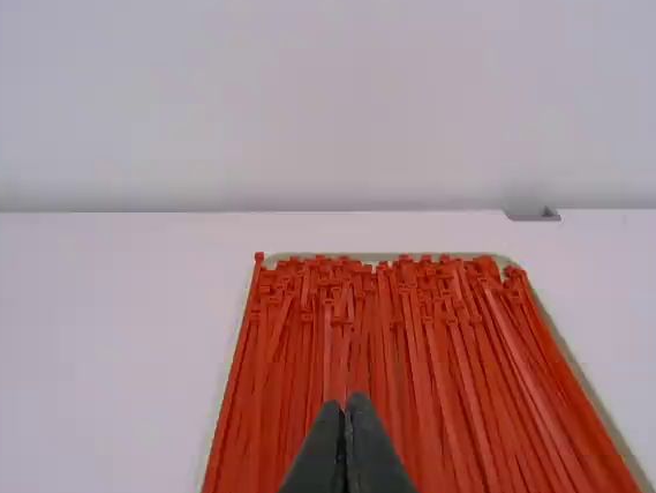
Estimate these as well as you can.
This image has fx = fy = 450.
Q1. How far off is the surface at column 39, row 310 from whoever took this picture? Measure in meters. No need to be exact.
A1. 0.41 m or so.

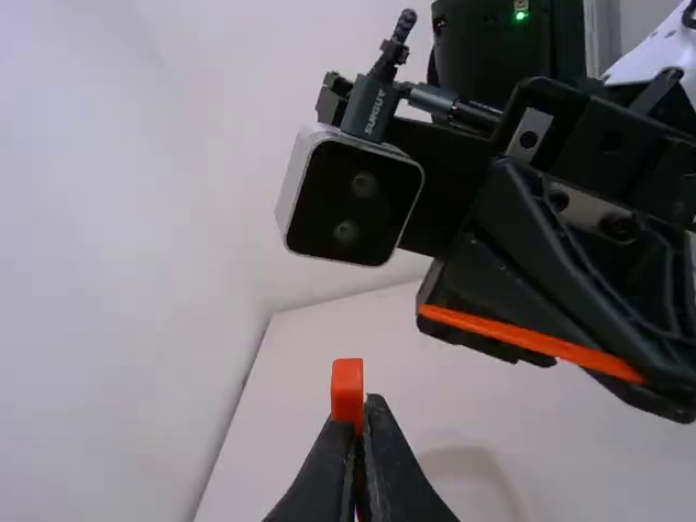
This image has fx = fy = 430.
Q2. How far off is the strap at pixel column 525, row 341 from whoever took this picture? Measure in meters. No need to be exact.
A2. 0.10 m or so.

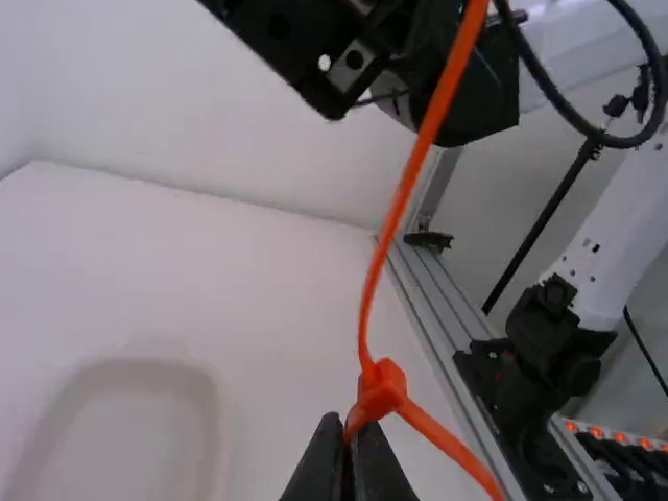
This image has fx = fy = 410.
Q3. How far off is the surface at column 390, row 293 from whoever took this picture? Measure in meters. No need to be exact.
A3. 0.64 m or so.

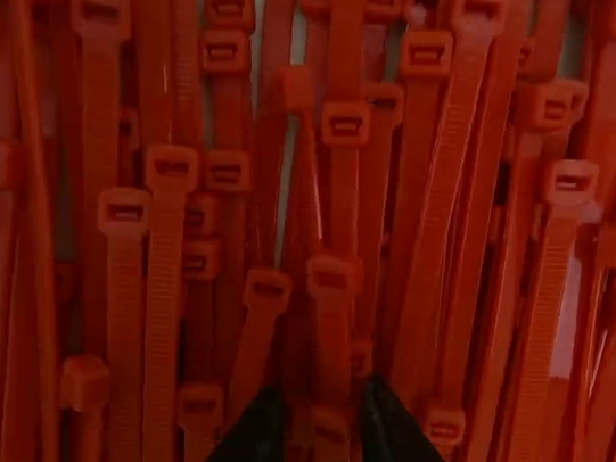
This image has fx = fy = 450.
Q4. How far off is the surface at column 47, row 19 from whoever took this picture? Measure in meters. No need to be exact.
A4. 0.08 m or so.

